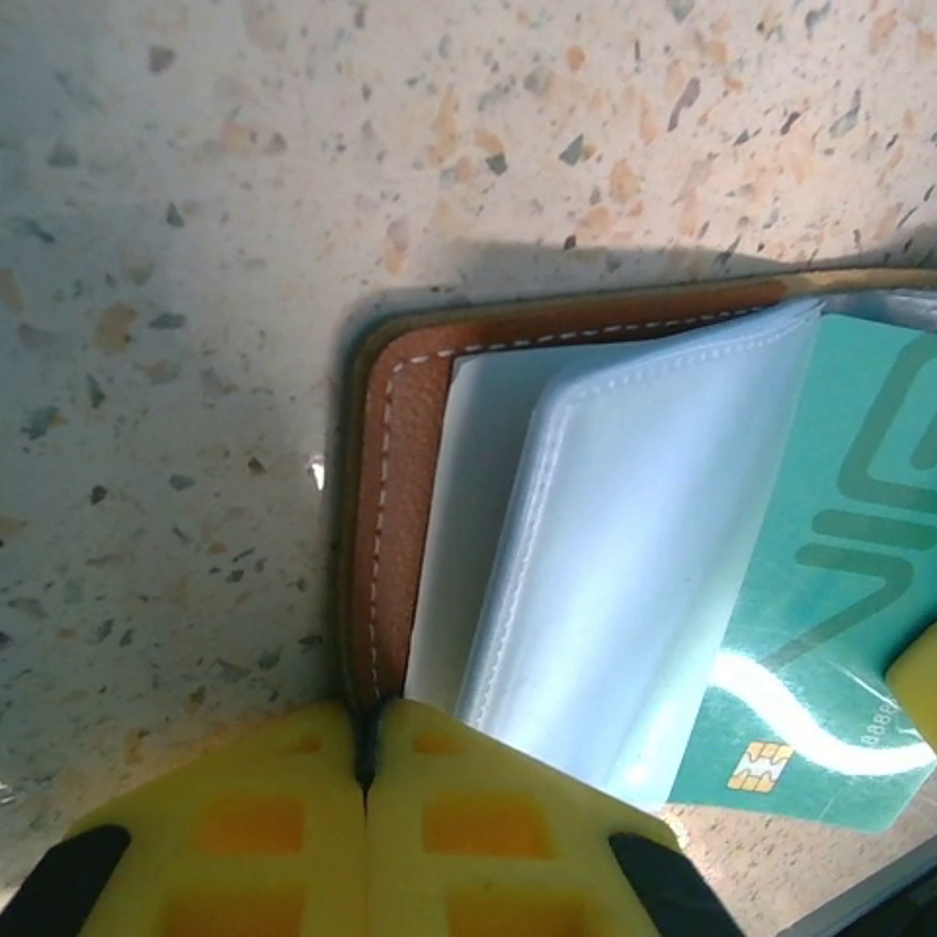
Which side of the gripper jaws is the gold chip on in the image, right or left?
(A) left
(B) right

(B) right

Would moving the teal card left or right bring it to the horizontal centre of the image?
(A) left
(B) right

(A) left

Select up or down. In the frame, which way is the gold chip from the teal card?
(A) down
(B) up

(A) down

